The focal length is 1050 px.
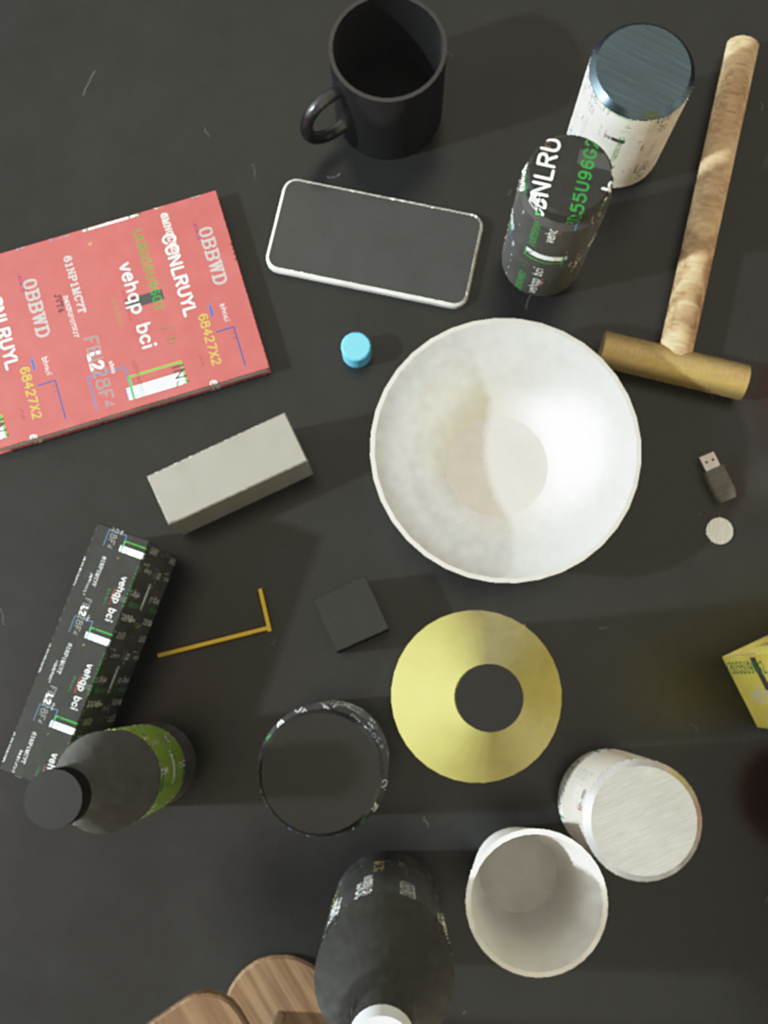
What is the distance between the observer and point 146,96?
0.852 meters

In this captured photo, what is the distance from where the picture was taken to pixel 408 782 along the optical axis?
76.5 cm

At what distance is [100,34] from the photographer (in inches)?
33.92

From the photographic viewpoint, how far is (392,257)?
2.689ft

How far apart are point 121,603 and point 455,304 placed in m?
0.338

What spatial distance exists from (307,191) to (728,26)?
1.212 ft

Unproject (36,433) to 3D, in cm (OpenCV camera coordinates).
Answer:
(-26.2, -5.9, 79.5)

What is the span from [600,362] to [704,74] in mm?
290

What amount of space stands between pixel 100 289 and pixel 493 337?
1.000ft

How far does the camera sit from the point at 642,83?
730 millimetres

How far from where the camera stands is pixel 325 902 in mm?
752

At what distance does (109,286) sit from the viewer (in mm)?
813

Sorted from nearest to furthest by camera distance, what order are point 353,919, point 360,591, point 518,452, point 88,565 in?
point 353,919, point 88,565, point 360,591, point 518,452

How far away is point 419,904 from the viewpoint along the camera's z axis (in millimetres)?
602

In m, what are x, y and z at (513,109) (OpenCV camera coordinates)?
(0.104, -0.323, 0.847)

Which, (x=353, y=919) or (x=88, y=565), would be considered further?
(x=88, y=565)

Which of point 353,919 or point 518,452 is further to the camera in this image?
point 518,452
